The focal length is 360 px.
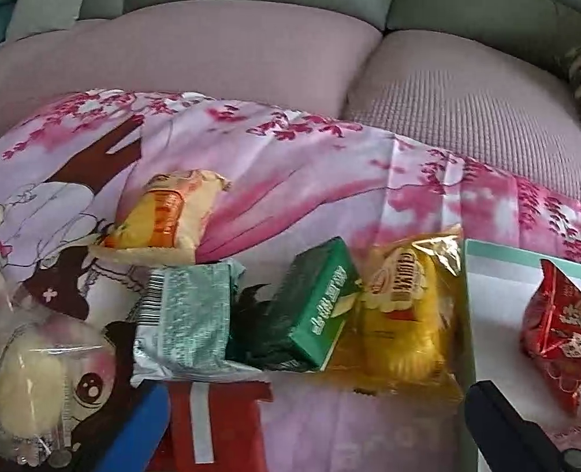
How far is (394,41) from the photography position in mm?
649

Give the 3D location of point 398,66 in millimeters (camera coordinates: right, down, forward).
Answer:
(158, -265, 484)

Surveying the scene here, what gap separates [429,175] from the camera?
0.952 feet

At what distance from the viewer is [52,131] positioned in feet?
1.066

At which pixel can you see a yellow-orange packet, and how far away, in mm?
(166, 214), 183 mm

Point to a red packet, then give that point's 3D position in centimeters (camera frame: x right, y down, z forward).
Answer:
(223, 458), at (-3.0, 9.3, 12.8)

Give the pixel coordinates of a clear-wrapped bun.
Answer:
(26,388)

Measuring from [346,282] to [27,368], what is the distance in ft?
0.556

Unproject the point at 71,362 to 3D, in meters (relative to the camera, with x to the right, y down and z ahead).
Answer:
(-0.132, 0.070, 0.172)

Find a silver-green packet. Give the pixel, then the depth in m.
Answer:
(186,324), 0.166 m

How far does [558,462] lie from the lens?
0.051 m

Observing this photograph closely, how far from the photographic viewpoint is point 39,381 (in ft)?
0.424

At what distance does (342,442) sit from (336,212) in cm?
15.4

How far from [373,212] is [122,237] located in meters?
0.168

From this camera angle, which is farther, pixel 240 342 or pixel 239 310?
pixel 239 310

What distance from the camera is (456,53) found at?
55.2 centimetres

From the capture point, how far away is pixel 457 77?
0.454m

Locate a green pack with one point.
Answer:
[316, 313]

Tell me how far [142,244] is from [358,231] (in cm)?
14.0

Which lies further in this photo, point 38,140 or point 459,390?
point 38,140

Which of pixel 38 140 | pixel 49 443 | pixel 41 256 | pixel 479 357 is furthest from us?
pixel 38 140

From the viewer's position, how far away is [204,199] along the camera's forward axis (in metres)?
0.222
